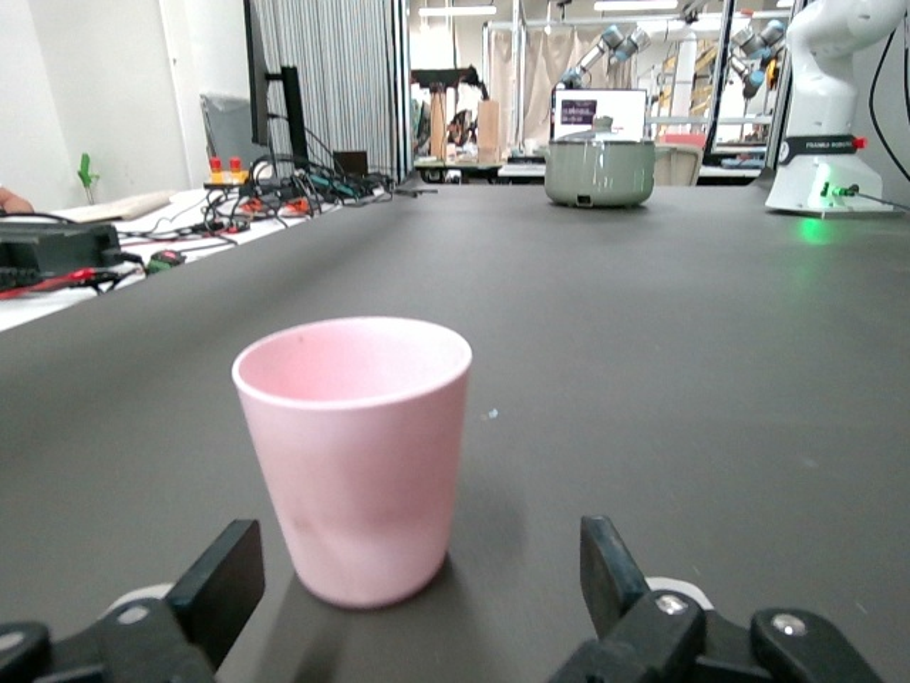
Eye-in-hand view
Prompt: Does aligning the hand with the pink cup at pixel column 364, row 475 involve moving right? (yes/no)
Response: No.

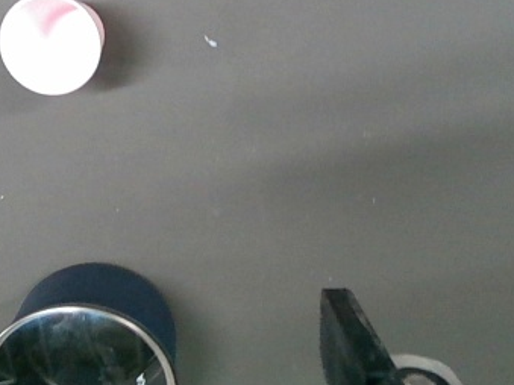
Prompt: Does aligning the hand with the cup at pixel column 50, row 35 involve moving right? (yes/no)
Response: No.

